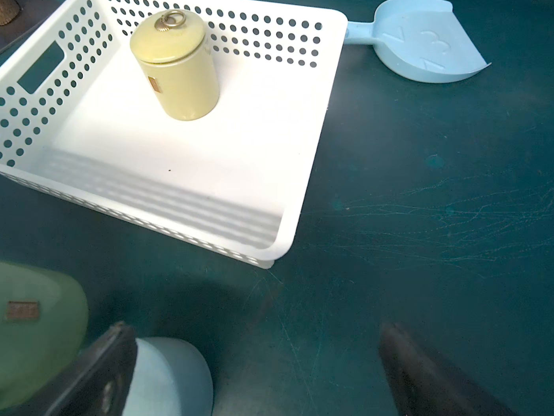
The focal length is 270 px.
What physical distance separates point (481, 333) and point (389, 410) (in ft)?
0.336

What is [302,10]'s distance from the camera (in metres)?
0.277

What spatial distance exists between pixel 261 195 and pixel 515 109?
1.073 feet

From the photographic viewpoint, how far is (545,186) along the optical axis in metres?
0.308

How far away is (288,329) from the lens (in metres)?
0.244

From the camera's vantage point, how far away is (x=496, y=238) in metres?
0.283

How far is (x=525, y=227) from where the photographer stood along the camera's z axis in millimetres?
289

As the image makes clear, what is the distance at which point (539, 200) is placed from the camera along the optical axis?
302 mm

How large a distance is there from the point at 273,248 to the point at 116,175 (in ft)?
0.727

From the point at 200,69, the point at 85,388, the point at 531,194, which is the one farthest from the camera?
the point at 531,194

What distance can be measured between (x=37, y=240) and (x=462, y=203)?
45.3cm

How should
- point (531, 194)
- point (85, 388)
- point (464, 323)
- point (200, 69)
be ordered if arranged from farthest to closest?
point (531, 194)
point (200, 69)
point (464, 323)
point (85, 388)

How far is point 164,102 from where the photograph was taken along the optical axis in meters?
0.295

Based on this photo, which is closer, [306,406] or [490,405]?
[490,405]

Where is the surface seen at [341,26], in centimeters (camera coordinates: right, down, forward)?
(6.5, -17.6, 27.5)

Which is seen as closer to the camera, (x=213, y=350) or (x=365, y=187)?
(x=213, y=350)

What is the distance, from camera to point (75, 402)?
0.063m

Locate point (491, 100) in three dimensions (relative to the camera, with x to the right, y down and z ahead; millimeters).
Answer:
(264, -126, 352)

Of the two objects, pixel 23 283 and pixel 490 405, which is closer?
pixel 490 405

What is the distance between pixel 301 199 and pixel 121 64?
1.158 ft

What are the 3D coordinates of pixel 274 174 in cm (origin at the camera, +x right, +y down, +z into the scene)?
(-0.5, -3.7, 30.4)

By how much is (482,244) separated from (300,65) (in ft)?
0.884

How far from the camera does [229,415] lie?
0.218 m
